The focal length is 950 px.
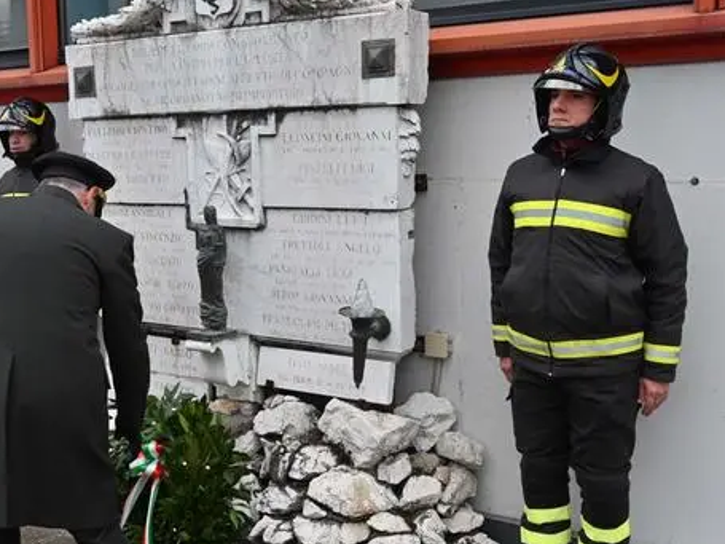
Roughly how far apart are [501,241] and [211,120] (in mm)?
1653

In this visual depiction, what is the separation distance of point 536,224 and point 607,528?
111cm

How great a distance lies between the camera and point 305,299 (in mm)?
4303

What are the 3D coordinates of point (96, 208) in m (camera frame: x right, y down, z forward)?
(-0.91, -0.22, 3.18)

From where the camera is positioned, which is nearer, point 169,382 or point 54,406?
point 54,406

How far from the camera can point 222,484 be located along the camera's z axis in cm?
376

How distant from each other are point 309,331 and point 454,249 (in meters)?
0.76

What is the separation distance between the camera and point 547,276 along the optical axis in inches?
128

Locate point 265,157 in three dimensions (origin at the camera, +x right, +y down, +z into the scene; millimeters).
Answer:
(-444, -521, 4296)

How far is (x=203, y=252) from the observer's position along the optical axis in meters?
4.46

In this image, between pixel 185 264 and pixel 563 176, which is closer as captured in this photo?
pixel 563 176

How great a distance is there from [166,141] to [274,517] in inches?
75.2

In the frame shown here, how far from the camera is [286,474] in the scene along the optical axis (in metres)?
3.98

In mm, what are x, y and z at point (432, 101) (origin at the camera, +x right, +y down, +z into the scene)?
(299, -733, 4105)

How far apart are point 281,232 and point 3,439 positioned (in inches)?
74.5

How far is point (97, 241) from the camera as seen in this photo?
2.84 metres

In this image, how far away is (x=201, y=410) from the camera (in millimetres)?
3909

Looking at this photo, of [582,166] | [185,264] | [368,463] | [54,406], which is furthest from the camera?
[185,264]

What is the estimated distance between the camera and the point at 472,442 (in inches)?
161

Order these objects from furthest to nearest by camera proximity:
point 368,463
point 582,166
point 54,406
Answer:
1. point 368,463
2. point 582,166
3. point 54,406

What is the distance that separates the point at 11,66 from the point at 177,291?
2271 mm

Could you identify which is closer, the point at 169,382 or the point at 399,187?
the point at 399,187

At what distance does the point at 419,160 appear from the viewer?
416 cm
